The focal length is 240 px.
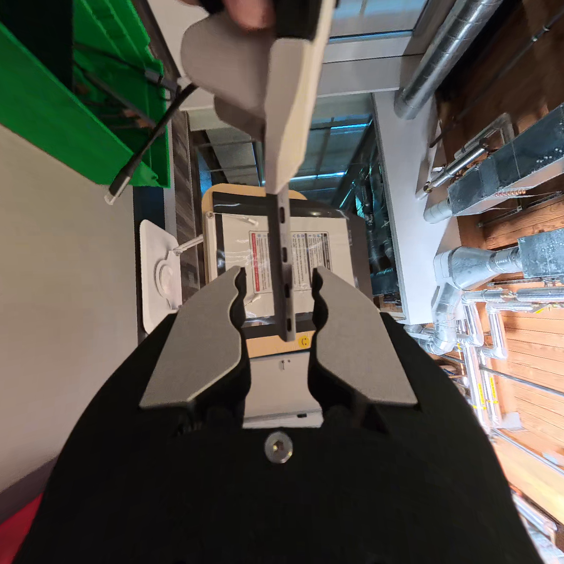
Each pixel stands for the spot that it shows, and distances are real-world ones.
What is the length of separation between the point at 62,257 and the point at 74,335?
0.095m

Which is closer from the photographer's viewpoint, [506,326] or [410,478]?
[410,478]

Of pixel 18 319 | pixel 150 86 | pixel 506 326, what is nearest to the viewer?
pixel 18 319

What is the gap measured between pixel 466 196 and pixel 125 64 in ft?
8.817

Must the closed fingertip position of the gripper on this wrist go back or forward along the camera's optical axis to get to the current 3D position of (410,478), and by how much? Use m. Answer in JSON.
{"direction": "back", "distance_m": 0.100}

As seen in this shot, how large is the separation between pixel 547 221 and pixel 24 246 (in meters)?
3.346

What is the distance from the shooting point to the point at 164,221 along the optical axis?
0.554 meters

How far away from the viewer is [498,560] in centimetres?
3.7

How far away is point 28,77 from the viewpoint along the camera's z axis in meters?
0.179

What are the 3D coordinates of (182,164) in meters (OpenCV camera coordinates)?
(-1.160, -1.369, 2.760)

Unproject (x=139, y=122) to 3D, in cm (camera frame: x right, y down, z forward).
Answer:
(-20.0, -22.4, 33.2)

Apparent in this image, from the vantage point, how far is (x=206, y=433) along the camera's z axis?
0.173 feet

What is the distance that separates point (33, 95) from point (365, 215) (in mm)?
4785

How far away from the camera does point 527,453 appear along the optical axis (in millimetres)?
2186

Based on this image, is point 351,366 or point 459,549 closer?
point 459,549

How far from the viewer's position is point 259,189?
0.498 m

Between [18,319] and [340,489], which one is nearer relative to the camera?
[340,489]

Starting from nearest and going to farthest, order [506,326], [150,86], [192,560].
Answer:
1. [192,560]
2. [150,86]
3. [506,326]

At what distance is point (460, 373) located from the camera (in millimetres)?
3371

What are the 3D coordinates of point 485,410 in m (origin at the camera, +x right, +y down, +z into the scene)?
(2.075, 1.309, 2.410)

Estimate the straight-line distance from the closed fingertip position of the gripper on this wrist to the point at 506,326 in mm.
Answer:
3617

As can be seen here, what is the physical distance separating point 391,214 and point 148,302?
3034mm

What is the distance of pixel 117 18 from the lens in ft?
1.018

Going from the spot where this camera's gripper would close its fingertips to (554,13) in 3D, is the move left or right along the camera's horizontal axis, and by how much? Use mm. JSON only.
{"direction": "right", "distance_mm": 1999}

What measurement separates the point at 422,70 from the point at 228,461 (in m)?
3.557

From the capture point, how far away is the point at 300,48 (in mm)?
84

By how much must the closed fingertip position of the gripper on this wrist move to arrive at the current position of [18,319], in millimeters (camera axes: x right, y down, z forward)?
(-255, 44, 85)
